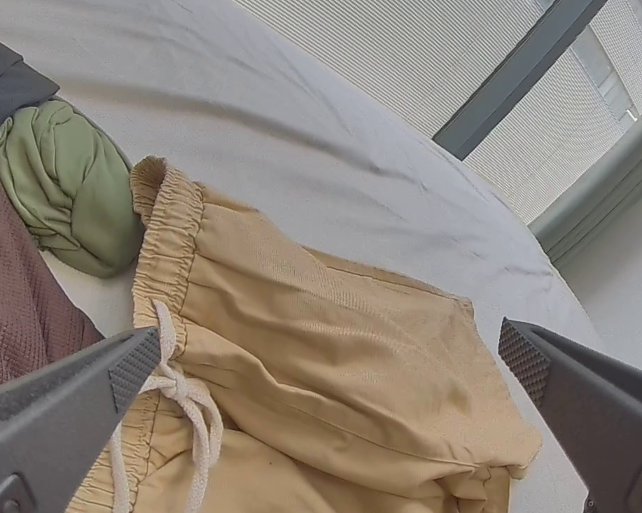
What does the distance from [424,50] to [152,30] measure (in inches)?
41.60

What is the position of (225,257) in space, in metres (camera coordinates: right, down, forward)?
(-0.054, 0.002, 0.206)

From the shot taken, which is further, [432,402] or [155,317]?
[432,402]

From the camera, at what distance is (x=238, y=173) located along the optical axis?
0.379 metres

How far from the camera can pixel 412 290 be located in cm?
46.0

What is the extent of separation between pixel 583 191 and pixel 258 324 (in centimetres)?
188.0

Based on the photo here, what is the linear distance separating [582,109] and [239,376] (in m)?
1.781

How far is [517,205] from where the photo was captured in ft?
5.446

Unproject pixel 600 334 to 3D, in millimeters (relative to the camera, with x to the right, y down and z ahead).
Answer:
(1431, 491, 1661)

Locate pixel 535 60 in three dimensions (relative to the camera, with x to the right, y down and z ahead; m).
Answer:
(0.836, -0.699, 1.118)

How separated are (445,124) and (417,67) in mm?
311

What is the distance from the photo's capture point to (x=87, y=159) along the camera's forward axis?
8.20 inches

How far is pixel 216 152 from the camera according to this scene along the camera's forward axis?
37.4 cm

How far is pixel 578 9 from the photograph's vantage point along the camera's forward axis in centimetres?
96.6

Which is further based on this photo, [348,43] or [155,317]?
[348,43]

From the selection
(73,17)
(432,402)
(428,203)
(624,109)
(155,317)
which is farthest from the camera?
(624,109)

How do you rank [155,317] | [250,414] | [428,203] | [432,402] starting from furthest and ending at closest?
[428,203] → [432,402] → [250,414] → [155,317]

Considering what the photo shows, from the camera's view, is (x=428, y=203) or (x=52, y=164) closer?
(x=52, y=164)

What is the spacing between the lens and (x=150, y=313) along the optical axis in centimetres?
18.5

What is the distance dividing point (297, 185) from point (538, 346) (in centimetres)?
38.8

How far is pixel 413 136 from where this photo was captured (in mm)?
1117

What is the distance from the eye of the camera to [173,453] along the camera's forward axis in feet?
0.591

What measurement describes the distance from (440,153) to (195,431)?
119.3cm
